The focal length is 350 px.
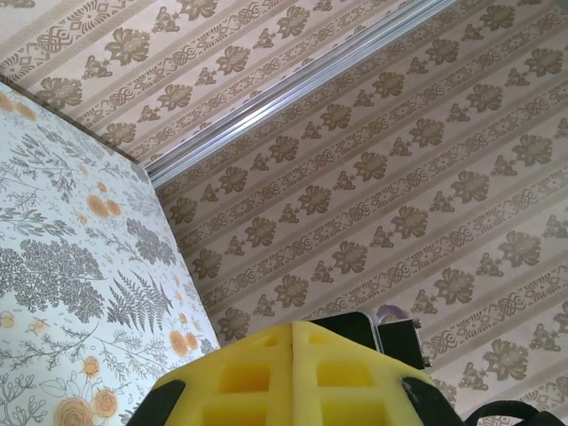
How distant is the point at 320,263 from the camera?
695 mm

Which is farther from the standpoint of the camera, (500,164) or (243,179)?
(243,179)

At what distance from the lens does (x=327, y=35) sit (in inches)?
28.98

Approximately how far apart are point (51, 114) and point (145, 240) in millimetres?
246

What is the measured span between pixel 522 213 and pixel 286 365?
71.5cm

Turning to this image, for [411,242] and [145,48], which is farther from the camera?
[411,242]

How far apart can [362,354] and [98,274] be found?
44.7 centimetres

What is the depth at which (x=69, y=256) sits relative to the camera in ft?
1.336

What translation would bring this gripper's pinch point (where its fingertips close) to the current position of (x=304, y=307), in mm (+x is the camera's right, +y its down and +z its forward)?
(33, 150, 584)

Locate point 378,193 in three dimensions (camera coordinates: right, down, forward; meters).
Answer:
(0.186, -0.040, 0.705)

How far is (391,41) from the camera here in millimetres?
789

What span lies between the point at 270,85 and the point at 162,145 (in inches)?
10.99

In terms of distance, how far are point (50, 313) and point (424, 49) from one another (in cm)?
83.1

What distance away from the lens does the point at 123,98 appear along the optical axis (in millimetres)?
625

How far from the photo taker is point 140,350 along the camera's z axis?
0.431m

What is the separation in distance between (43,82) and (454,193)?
737mm

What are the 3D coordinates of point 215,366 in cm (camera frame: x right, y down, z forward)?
(-1.4, 3.1, 6.9)

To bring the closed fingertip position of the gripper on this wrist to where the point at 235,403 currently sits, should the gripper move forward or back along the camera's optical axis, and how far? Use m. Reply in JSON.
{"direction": "back", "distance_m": 0.035}

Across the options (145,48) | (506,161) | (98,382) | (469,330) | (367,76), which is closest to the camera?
(98,382)

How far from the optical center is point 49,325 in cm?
33.0

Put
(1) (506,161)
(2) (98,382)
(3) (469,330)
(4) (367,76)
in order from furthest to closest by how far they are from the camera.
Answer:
(4) (367,76) > (1) (506,161) > (3) (469,330) > (2) (98,382)

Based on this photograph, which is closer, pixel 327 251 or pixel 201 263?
pixel 327 251

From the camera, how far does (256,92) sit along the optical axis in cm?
78.3

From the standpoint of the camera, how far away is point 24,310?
315 millimetres

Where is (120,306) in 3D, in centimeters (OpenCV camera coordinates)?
(-21.4, 11.9, 44.0)

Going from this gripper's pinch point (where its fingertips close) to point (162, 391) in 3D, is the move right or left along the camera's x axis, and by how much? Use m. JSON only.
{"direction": "left", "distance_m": 0.024}

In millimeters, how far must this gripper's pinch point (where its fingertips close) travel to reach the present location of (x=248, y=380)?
23
